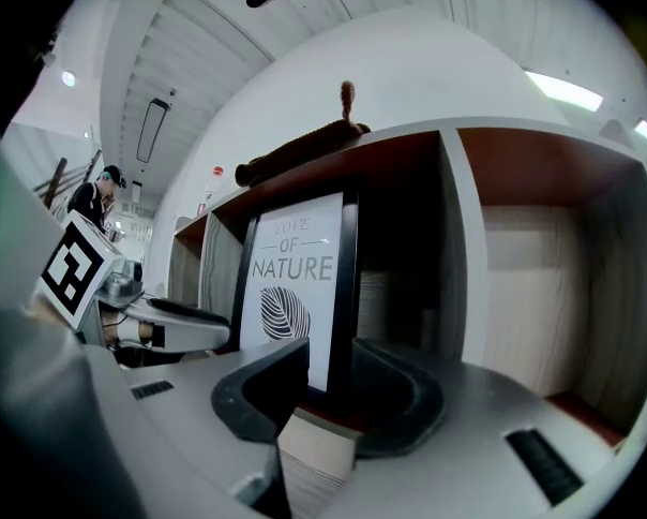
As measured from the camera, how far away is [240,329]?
0.565 feet

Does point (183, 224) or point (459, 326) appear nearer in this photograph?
point (459, 326)

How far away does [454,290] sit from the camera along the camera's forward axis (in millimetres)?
90

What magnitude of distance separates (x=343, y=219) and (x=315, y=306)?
7.7cm

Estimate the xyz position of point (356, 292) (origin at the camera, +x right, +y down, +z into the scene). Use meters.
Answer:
(0.024, 0.024, 0.118)

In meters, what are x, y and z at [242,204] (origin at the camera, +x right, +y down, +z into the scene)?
(-0.115, -0.078, 0.210)

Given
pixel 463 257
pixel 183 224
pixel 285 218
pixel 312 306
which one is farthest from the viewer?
pixel 183 224

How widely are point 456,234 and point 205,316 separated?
23.0 centimetres

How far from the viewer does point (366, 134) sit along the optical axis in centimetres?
10.3

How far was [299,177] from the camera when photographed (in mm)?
152

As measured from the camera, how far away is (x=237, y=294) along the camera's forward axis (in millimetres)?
185

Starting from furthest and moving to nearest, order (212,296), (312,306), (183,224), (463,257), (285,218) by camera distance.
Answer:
(183,224)
(212,296)
(285,218)
(312,306)
(463,257)

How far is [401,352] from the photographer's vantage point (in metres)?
0.078

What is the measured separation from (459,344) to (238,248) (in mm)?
316

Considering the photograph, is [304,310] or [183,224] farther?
[183,224]

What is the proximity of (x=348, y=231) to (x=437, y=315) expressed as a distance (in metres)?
0.146

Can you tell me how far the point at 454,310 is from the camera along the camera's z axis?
0.284 feet

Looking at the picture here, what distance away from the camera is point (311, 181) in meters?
0.158

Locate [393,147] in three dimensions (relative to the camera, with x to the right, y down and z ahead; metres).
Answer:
(0.053, -0.085, 0.102)

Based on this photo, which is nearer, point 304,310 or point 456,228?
point 456,228

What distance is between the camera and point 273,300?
0.517 ft

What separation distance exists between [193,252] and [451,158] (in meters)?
0.621

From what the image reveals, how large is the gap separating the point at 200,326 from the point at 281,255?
105mm
